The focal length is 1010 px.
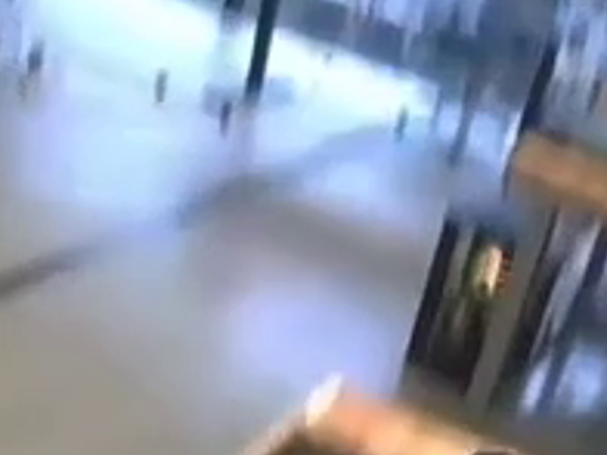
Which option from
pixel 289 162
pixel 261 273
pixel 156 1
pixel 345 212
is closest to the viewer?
pixel 261 273

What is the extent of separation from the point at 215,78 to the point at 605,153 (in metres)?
3.324

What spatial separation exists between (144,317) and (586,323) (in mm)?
1319

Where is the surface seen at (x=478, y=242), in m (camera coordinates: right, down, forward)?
(0.468, 0.041, 2.651)

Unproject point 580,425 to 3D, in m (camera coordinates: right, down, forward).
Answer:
(0.738, 0.528, 2.577)

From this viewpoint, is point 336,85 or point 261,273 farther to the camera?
point 336,85

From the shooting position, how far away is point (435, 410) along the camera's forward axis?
2.658 m

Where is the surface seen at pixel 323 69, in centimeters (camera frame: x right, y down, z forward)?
(11.7, -76.3, 504.3)

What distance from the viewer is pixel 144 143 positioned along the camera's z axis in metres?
4.146

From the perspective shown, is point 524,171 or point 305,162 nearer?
point 524,171

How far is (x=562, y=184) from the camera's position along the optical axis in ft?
6.346

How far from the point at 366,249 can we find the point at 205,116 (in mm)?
1350

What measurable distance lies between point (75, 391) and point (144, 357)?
0.249 m

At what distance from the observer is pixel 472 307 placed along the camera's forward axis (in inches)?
105.64

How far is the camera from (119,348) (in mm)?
2675

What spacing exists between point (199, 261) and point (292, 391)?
2.483 ft

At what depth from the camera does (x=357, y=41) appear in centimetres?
492.7

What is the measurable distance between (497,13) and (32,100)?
2015 millimetres

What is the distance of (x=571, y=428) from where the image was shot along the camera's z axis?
2554 millimetres

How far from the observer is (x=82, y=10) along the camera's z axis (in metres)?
5.414

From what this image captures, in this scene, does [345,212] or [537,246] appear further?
[345,212]

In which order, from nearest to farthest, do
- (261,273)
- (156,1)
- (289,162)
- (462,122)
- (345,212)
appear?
(261,273)
(345,212)
(289,162)
(462,122)
(156,1)

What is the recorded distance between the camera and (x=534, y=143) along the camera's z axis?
207.9 cm
